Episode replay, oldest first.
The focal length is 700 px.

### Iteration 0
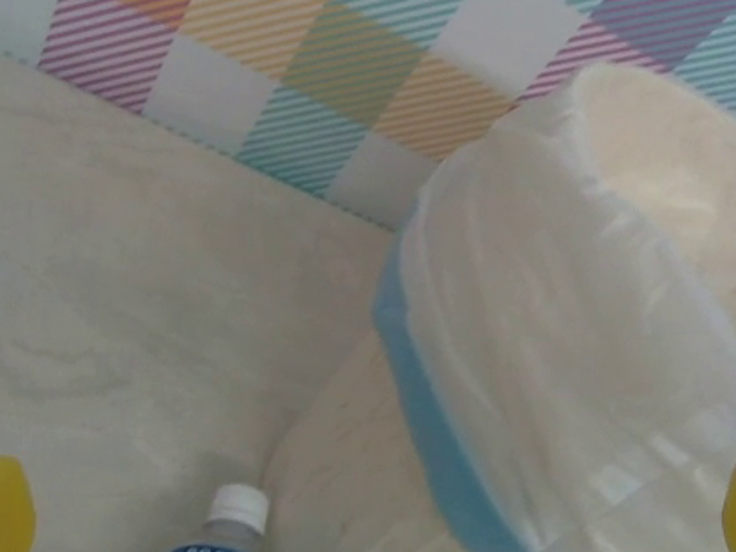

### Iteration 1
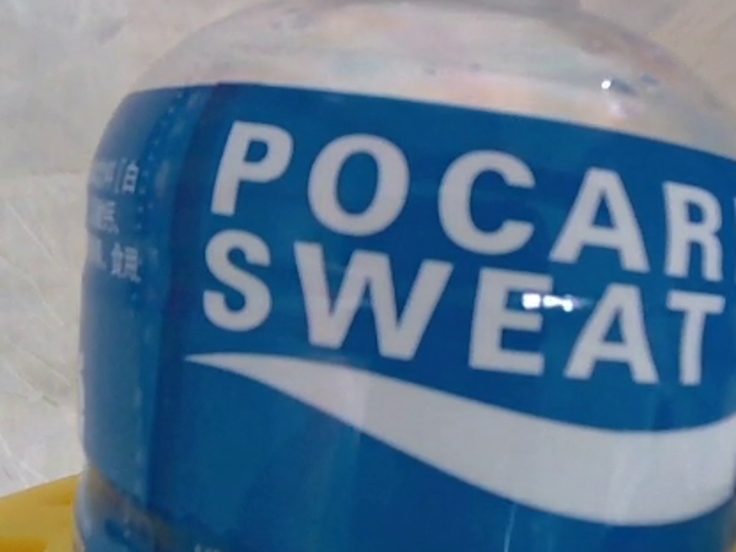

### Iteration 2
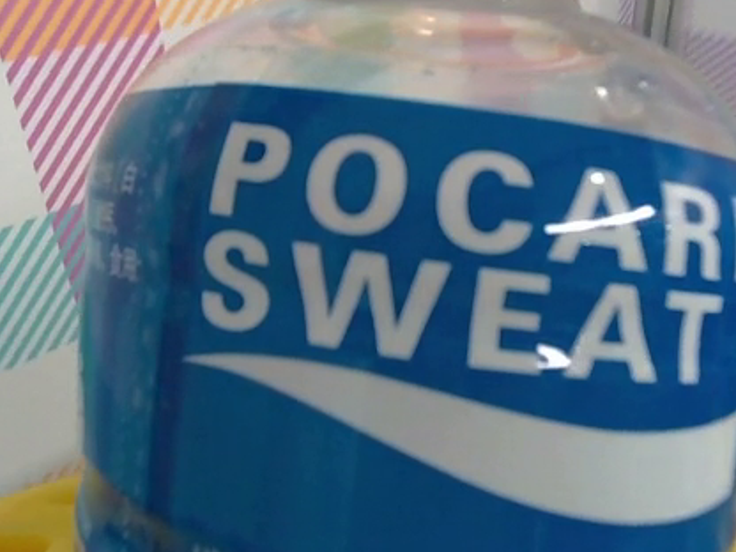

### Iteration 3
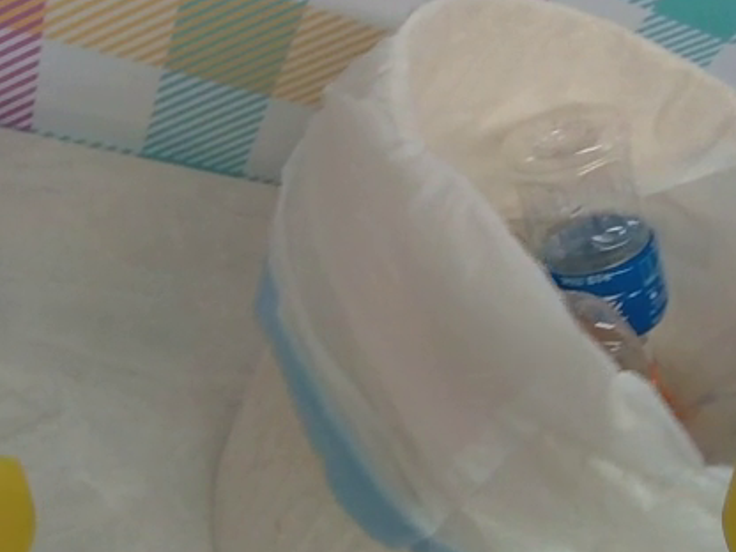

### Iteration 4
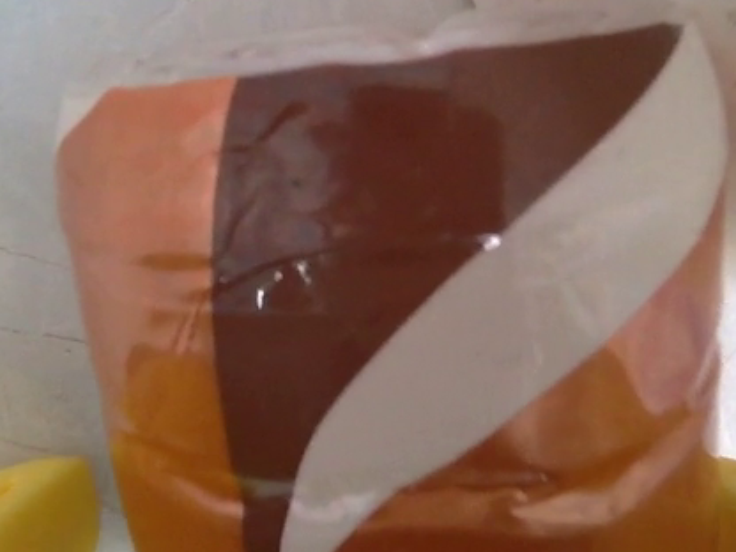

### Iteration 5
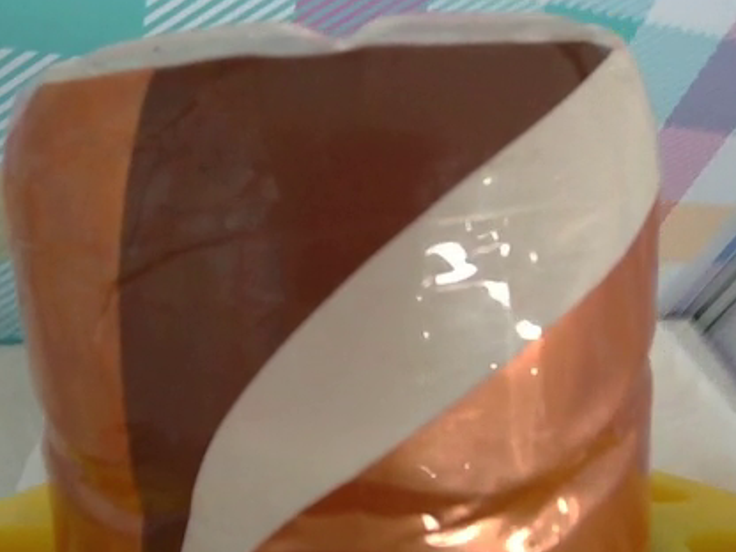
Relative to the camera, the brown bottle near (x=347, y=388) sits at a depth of fifty-two millimetres.
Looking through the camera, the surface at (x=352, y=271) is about fifty-two millimetres away.
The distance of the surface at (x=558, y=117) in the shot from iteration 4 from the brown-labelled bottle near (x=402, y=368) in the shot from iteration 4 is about eighteen millimetres.
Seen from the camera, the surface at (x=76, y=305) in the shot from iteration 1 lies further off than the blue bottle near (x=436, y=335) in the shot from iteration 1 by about one hundred fifty-three millimetres.
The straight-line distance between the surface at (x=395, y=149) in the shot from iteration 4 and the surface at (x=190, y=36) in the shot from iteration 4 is sixty-three millimetres.
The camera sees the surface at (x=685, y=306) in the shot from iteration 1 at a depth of fifty millimetres.
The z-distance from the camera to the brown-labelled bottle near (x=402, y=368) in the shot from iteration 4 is forty-four millimetres.
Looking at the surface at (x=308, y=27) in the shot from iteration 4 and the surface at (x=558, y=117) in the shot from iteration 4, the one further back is the surface at (x=308, y=27) in the shot from iteration 4.
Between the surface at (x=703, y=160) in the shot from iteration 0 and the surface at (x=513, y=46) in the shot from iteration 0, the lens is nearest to the surface at (x=703, y=160) in the shot from iteration 0.
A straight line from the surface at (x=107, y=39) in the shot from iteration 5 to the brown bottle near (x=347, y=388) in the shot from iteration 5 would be four hundred nine millimetres long.
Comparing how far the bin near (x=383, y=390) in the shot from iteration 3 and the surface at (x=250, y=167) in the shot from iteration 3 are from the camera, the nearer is the bin near (x=383, y=390) in the shot from iteration 3.
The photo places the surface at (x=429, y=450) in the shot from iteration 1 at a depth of forty-seven millimetres.
